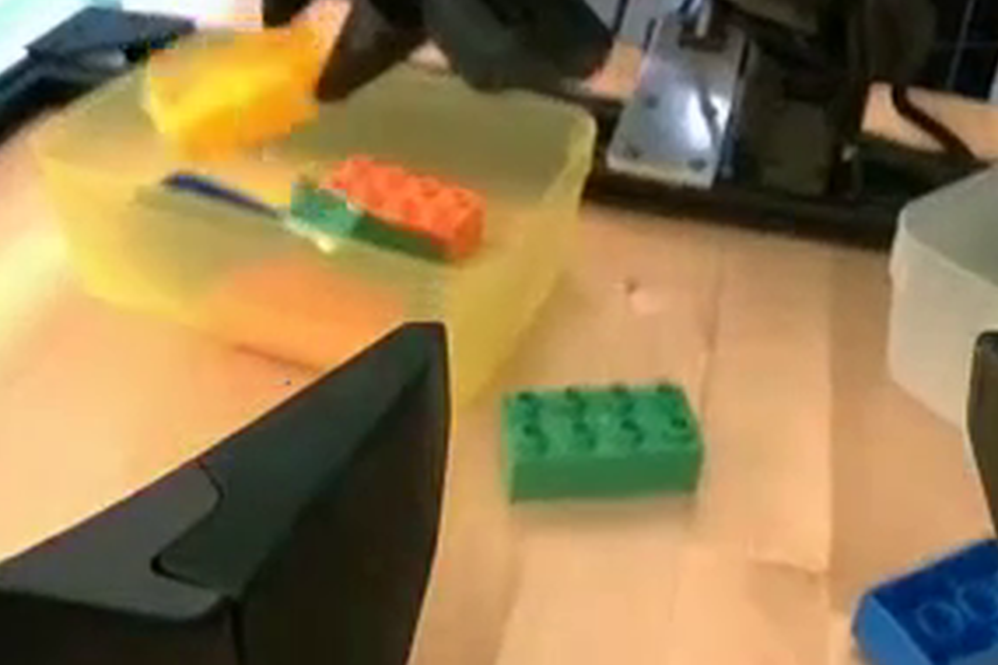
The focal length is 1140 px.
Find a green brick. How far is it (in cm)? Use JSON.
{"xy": [597, 442], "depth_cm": 36.7}
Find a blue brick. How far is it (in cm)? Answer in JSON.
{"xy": [940, 628], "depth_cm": 31.7}
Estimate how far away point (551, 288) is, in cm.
46.0
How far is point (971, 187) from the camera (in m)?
0.448
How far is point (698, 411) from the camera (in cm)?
41.2
